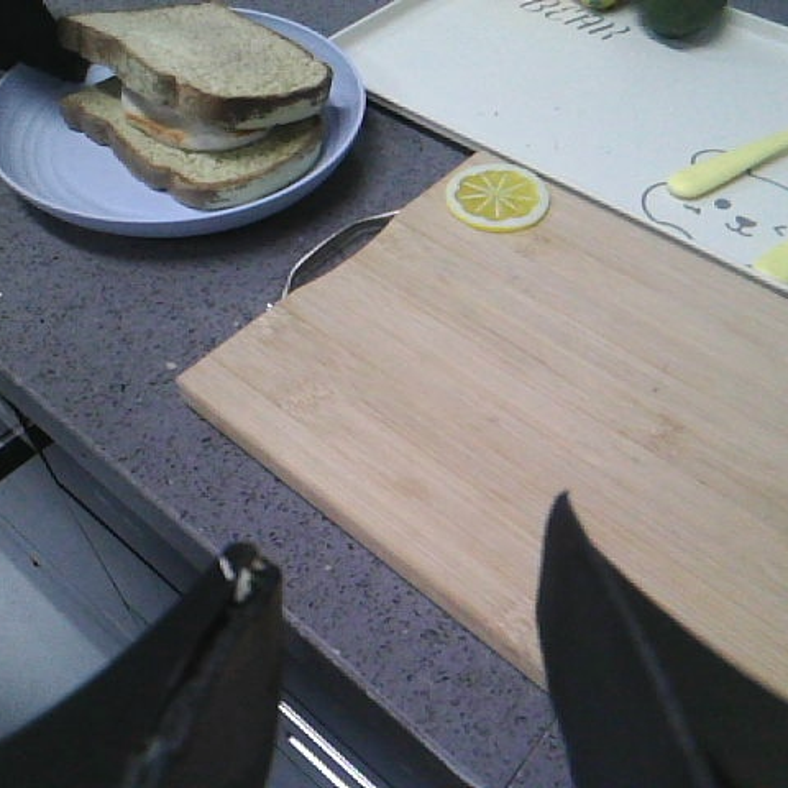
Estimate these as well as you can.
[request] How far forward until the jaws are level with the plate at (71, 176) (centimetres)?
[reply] Approx. 39.8 cm.
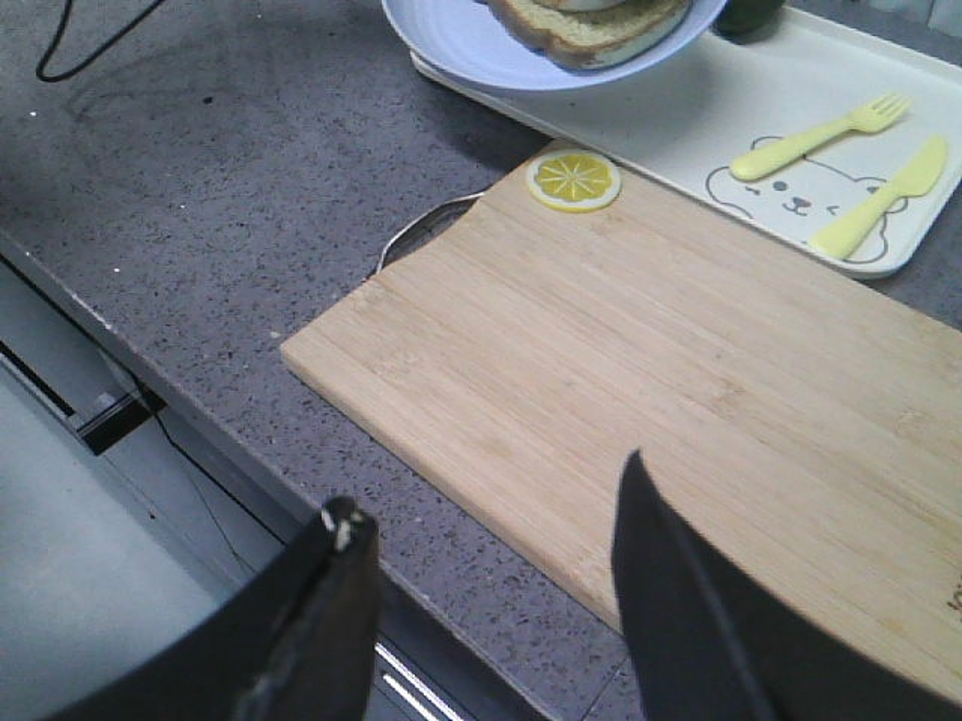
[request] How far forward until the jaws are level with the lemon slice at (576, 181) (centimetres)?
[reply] Approx. 36.1 cm.
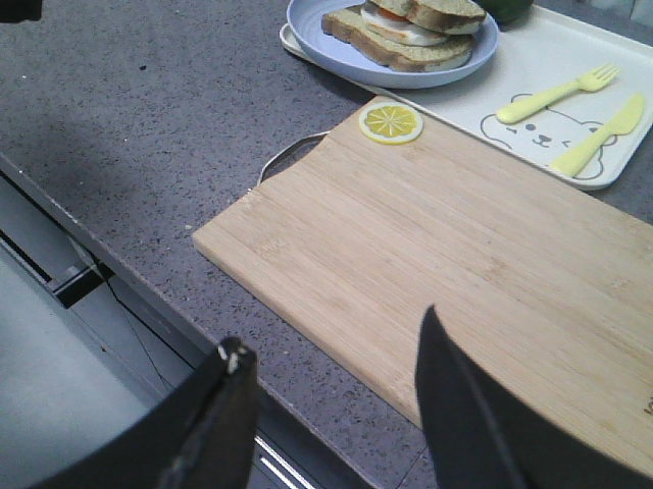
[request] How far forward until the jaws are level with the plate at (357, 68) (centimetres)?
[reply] Approx. 39.6 cm.
